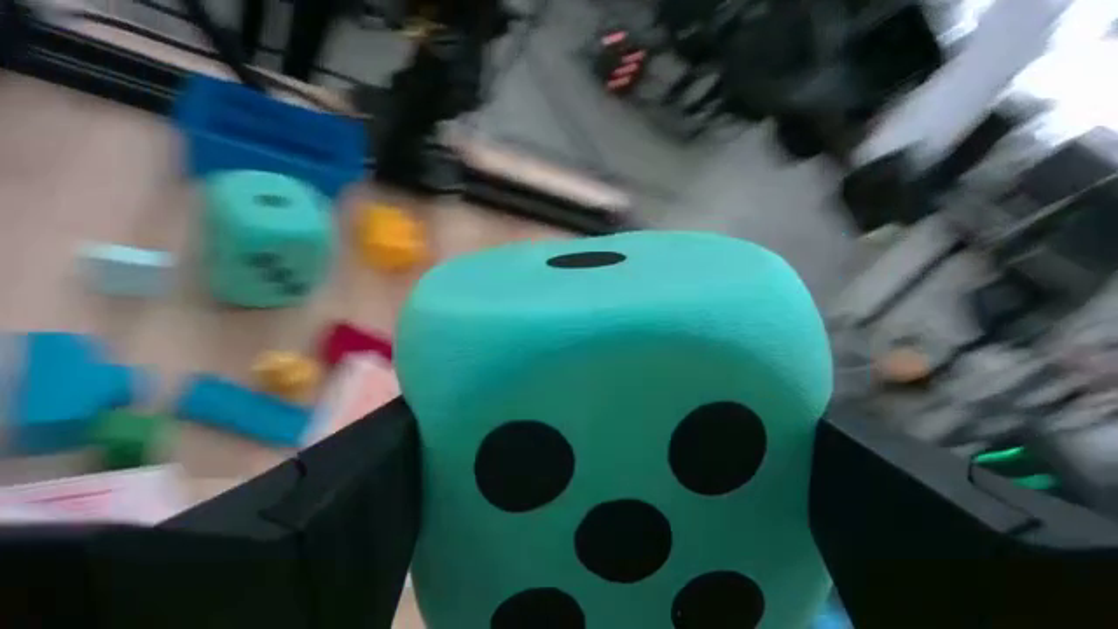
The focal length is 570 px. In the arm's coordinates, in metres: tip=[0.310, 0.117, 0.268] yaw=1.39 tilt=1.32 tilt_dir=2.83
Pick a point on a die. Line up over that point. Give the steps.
Die: at (610, 420)
Going straight down, the gripper lands at: (614, 412)
Gap right in the image ≈ -0.010 m
Gap up in the image ≈ -0.017 m
Image right, in the arm's axes = (cos(yaw), sin(yaw)) = (cos(1.39), sin(1.39)) = (0.180, 0.984)
Image up, in the arm's axes = (-sin(yaw), cos(yaw)) = (-0.984, 0.180)
Move = gap right * image right + gap up * image up = -0.010 * (0.180, 0.984) + (-0.017) * (-0.984, 0.180) = (0.015, -0.013) m
New position = tip + move = (0.310, 0.117) + (0.015, -0.013) = (0.325, 0.104) m
Distance to move = sqrt(0.015^2 + (-0.013)^2) = 0.01985 m
Lined up to begin with (within 0.02 m)? 0.01985 < 0.02, so yes
